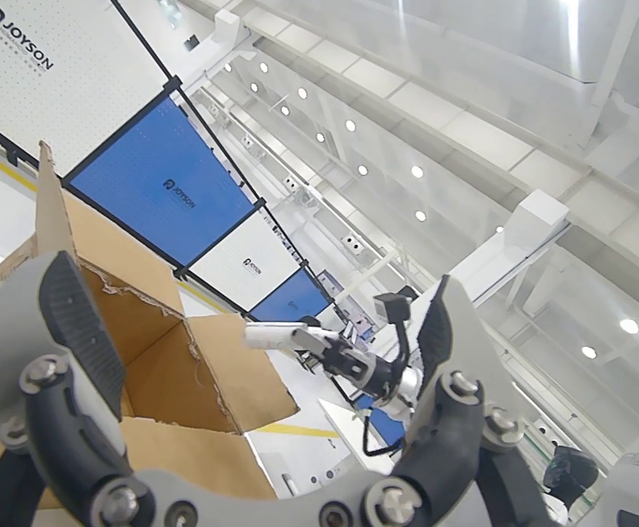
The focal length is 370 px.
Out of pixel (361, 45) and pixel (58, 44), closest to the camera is pixel (58, 44).
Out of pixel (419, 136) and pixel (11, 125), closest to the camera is pixel (11, 125).
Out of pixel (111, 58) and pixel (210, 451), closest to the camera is pixel (210, 451).
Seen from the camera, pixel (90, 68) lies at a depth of 6.4 ft.
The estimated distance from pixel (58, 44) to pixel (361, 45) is 17.6 ft.
